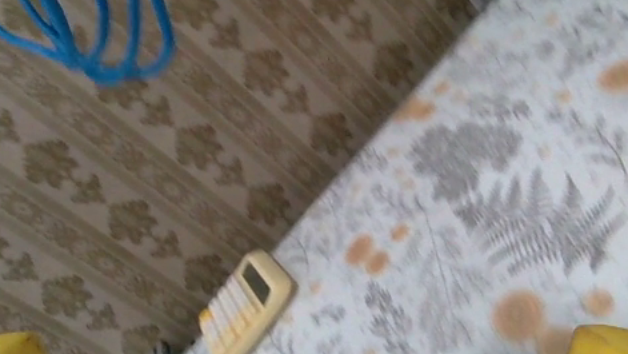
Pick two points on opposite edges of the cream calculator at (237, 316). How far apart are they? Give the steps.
Real size ≈ 12.9 cm
Opposite edges: (211, 352), (278, 264)
Apparent size = √((278 − 211)² + (352 − 264)²) = 111 px
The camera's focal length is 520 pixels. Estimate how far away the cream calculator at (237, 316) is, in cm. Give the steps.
Distance = focal length × real size / apparent size = 520 × 12.9 / 111 = 60.4 cm
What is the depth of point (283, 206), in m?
0.796
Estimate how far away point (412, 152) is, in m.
0.621
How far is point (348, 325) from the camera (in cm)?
50.9
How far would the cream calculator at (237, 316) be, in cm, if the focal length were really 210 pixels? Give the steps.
Distance = focal length × real size / apparent size = 210 × 12.9 / 111 = 24.4 cm
